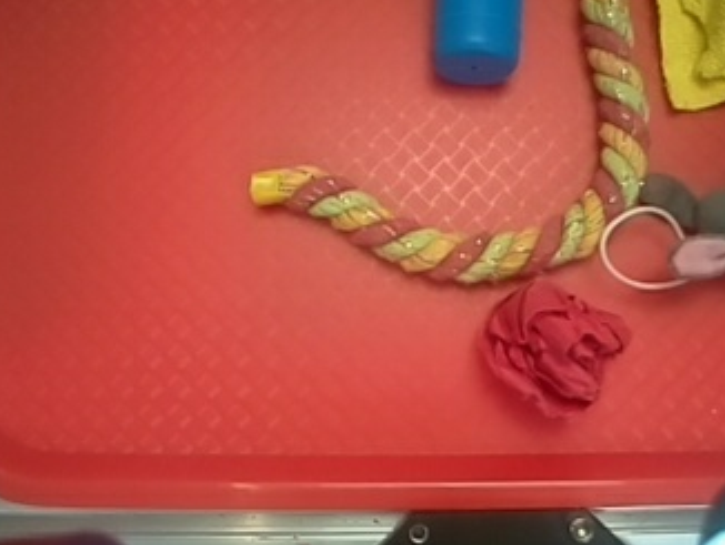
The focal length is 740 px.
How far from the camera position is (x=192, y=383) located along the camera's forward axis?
28.3 centimetres

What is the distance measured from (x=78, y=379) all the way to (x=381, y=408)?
117 mm

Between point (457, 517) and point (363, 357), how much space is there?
68mm

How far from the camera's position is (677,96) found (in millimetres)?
277

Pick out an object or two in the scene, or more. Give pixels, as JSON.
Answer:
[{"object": "striped rope toy", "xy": [514, 252]}]

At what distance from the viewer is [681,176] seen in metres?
0.276

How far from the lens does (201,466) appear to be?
0.275 m

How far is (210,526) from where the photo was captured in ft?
0.917

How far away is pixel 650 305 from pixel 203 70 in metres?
0.196

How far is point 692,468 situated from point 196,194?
0.704 ft

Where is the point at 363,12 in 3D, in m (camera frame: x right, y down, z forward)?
(0.000, -0.102, 0.295)

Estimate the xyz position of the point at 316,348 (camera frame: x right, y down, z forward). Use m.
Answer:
(-0.018, 0.028, 0.280)

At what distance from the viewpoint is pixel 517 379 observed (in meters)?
0.243

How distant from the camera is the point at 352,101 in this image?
0.955ft

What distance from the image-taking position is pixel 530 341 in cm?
23.9
